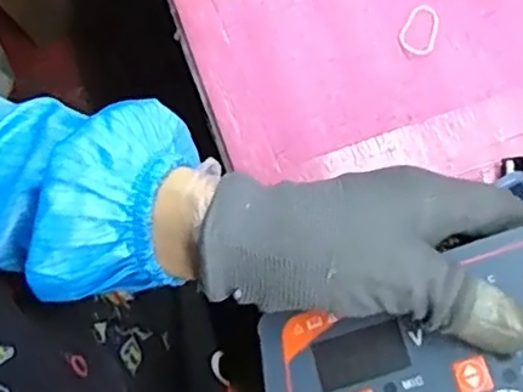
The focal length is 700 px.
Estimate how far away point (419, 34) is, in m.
0.454
